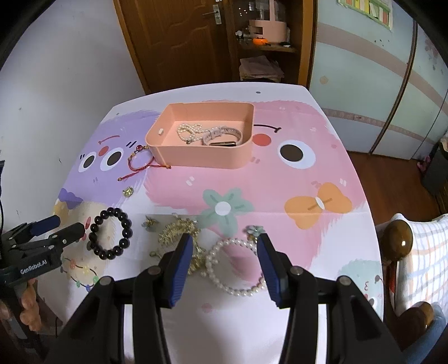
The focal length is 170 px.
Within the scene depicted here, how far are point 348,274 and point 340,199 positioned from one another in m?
0.112

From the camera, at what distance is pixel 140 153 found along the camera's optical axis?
308 mm

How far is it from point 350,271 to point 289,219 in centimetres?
11.6

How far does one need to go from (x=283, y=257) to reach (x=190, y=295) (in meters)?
0.139

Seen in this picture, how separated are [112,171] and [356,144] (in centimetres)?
150.0

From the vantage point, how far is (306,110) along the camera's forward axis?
1.115ft

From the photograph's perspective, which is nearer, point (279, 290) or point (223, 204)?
point (279, 290)

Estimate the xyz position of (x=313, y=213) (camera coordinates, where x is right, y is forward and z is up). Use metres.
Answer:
(0.122, 0.211, -0.028)

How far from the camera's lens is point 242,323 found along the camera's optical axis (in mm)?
151

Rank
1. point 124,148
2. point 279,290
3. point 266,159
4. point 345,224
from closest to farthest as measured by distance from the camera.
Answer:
point 279,290, point 345,224, point 266,159, point 124,148

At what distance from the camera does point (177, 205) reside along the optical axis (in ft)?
0.785

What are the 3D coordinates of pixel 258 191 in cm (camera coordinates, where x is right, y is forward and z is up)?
(4.9, 23.9, 0.2)

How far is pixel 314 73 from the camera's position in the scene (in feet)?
2.097

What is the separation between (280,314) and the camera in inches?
5.93

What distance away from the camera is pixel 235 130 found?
11.67 inches

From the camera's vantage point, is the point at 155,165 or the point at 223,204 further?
the point at 155,165

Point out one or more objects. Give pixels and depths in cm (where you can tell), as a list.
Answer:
- wooden chair post (397, 238)
- peach tray (201, 161): 25.7 cm

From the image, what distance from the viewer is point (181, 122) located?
13.41 inches
